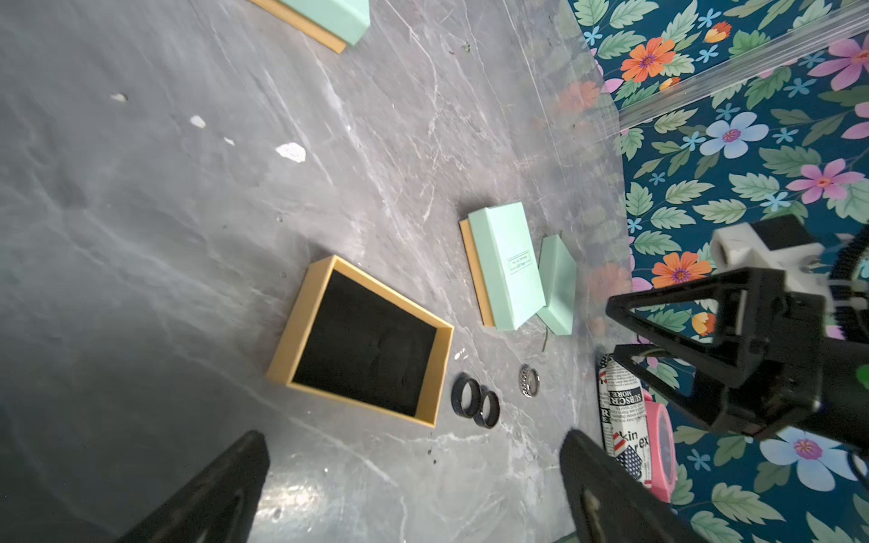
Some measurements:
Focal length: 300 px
Question: The mint-green box at [499, 225]: how long (meters)? Leave out the unit.
Answer: 0.077

